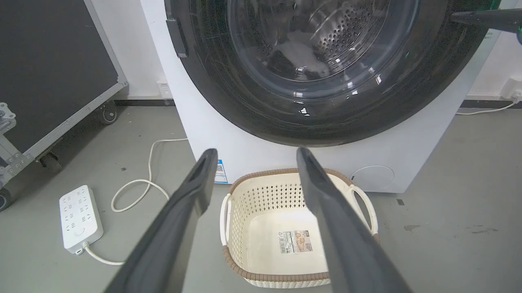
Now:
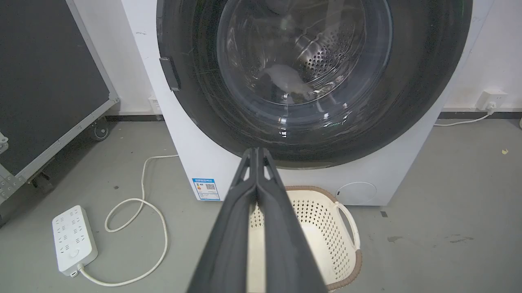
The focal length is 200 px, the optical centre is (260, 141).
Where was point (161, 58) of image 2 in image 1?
[168, 20]
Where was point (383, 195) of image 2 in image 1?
[401, 180]
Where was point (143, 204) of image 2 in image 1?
[150, 185]
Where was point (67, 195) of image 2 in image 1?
[75, 176]
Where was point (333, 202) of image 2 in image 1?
[348, 185]
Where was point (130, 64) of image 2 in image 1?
[139, 46]
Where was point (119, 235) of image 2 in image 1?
[125, 215]
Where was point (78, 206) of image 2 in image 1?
[85, 186]
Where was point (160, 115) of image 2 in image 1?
[169, 100]
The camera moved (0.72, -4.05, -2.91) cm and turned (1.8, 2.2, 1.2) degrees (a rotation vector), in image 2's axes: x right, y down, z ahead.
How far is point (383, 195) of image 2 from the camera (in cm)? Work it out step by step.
Match in image 1: (401, 180)
Lens distortion: small
With the camera's turn undone = (401, 180) rotated by (-1.8, -2.2, -1.2) degrees = (391, 183)
Shift in y = 183 - 195 = -12 px
Pixels from centre = 183 - 141 = 42 px
Depth = (focal length × move down - pixels from centre × move ahead) / shift = (200 × (-4.05) - 42 × (-2.91)) / (-12) = (-810 - (-122.22)) / (-12) = -687.78 / (-12) = 57.3 cm
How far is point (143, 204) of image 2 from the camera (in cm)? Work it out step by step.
Match in image 1: (150, 185)
Lens distortion: small
With the camera's turn undone = (150, 185) rotated by (-1.8, -2.2, -1.2) degrees = (140, 195)
Shift in y = 195 - 204 = -9 px, too small to triangulate
Estimated depth ≈ 71.8 cm
